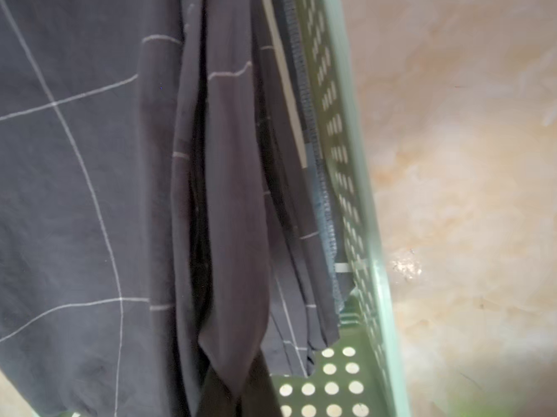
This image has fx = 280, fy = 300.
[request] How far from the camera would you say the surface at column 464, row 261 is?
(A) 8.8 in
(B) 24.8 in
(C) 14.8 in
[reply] A
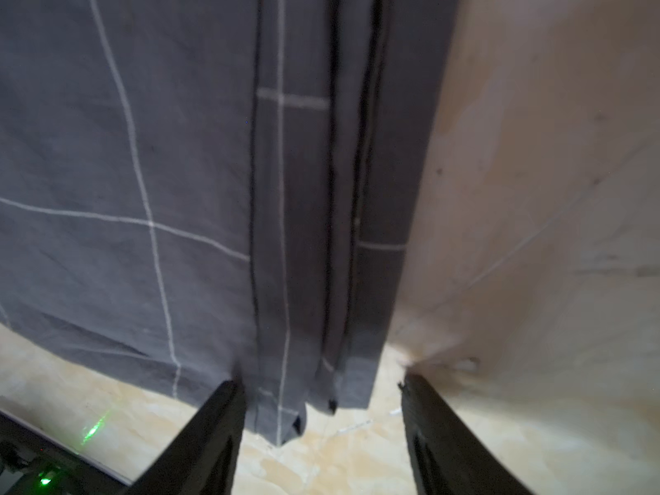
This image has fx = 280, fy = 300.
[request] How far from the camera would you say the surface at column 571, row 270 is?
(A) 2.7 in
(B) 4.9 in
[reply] A
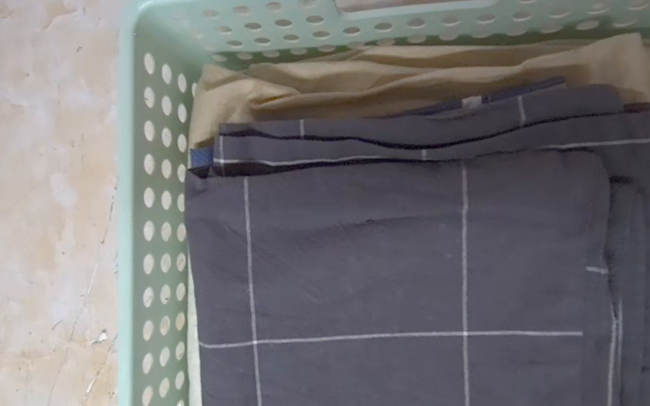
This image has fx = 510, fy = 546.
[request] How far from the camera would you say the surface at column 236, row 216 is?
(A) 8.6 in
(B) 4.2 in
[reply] A
